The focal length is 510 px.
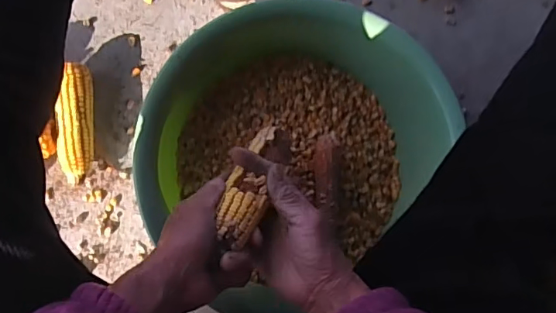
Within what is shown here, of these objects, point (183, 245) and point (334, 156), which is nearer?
point (183, 245)

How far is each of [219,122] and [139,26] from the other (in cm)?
18.0

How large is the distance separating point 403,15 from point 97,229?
1.603 feet

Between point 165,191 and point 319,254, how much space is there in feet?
0.68

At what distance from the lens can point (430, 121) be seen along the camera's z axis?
58.5 centimetres

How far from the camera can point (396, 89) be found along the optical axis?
2.009ft

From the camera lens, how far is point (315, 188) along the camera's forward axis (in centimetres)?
58.3

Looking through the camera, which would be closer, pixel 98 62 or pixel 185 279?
pixel 185 279

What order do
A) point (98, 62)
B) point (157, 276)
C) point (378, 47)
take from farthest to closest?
point (98, 62) → point (378, 47) → point (157, 276)

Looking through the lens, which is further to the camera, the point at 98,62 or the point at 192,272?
the point at 98,62

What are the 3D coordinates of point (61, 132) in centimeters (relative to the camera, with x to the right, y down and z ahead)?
(-26.3, -2.9, 58.9)

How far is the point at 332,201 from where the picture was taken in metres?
0.58

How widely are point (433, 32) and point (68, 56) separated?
480mm

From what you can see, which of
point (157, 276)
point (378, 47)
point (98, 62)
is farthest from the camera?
point (98, 62)

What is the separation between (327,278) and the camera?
0.42m

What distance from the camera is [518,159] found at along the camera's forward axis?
1.492ft

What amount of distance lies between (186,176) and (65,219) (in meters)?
0.17

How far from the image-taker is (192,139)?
0.60 m

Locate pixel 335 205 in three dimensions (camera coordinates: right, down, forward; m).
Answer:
(0.063, 0.056, 0.586)

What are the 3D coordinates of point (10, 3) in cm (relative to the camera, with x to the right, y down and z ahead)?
(-22.6, -12.9, 40.5)

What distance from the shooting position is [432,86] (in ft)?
1.86

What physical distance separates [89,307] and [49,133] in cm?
33.1

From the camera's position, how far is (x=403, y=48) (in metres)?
0.56
